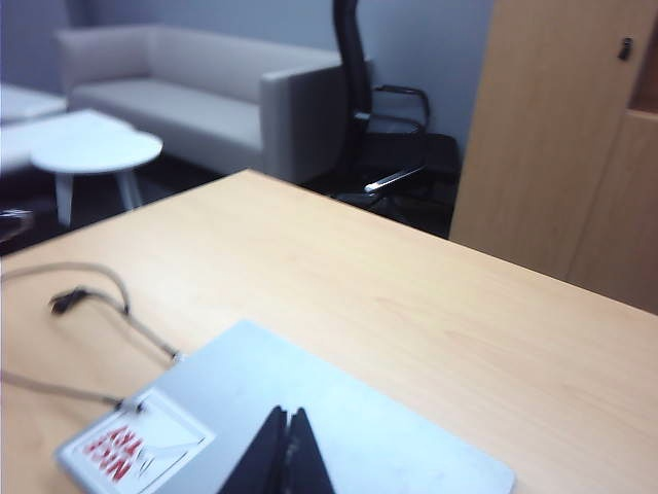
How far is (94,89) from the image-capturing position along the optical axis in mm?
3036

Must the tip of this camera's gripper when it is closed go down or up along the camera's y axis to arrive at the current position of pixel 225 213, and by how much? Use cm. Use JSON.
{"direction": "up", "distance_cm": 9.4}

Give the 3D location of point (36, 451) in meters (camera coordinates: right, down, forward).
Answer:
(-0.263, 0.181, 0.411)

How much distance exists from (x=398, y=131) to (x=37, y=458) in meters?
2.302

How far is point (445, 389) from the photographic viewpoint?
19.79 inches

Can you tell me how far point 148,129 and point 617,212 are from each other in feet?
7.838

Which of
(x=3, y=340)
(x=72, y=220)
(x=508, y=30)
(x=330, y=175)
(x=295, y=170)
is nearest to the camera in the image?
(x=3, y=340)

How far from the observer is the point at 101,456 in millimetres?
389

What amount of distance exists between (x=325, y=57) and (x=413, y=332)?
226.0 centimetres

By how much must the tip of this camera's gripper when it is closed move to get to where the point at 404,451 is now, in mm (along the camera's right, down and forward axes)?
(70, 143, 315)

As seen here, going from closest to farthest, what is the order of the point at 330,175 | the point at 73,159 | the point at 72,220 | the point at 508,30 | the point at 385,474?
the point at 385,474
the point at 508,30
the point at 73,159
the point at 72,220
the point at 330,175

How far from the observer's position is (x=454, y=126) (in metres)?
2.422

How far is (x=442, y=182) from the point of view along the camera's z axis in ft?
6.719

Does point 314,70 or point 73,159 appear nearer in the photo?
point 73,159

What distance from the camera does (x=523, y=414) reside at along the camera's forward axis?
481 millimetres

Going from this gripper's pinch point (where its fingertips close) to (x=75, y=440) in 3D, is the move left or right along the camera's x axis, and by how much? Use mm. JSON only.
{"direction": "left", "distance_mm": 212}

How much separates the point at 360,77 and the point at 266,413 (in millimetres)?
1868

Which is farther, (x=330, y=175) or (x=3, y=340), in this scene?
(x=330, y=175)

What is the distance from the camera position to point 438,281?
68.0 cm

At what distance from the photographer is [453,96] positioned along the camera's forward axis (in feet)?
7.762

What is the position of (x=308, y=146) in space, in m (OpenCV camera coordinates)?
(-0.130, -0.494, 2.338)

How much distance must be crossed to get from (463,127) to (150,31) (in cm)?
231.7

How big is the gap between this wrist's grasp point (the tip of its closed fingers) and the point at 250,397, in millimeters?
378

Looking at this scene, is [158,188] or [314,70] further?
[158,188]

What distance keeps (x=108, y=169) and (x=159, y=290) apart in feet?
4.469

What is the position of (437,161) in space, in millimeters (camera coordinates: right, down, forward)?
(460, -378, 2098)

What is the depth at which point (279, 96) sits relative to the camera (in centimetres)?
205.4
